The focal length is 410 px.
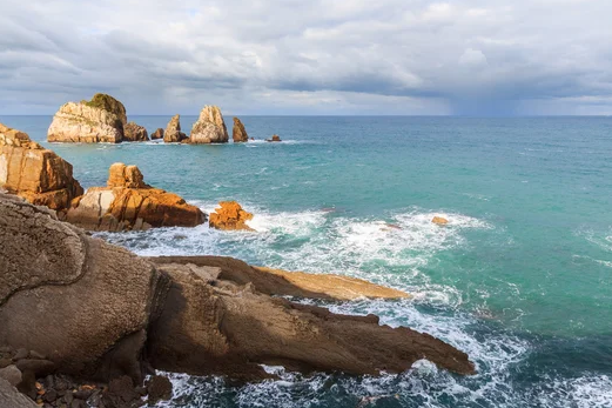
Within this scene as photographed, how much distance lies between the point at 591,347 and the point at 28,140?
42.8 metres

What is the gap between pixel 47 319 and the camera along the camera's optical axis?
14.3m

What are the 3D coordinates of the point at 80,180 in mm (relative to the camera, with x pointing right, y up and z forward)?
(-29876, 3094, 54660)

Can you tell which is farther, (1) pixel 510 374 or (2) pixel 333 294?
(2) pixel 333 294

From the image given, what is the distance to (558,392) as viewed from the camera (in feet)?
52.2

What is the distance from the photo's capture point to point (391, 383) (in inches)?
633

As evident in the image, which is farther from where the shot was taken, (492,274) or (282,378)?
(492,274)

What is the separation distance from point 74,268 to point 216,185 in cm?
4200

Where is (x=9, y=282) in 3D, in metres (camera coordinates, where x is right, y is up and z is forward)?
(-10.14, -2.70, 14.12)

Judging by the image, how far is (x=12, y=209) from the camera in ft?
46.3

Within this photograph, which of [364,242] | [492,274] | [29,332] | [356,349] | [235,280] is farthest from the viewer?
[364,242]

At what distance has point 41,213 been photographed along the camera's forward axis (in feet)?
47.0

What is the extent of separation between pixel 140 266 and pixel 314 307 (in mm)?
8294

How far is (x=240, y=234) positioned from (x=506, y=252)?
20.4 metres

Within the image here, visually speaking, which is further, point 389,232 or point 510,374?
point 389,232

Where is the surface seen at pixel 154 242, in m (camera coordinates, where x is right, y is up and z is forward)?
(-11.35, -2.91, 30.95)

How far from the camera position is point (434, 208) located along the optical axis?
42.1 metres

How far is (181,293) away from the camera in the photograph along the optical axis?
16.2 metres

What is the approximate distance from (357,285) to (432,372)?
7.50 meters

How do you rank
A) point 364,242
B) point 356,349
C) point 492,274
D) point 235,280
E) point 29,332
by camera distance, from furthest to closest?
point 364,242 → point 492,274 → point 235,280 → point 356,349 → point 29,332

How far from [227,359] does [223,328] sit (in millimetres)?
1161

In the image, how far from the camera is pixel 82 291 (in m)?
14.4

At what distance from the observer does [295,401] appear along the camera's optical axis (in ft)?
49.2
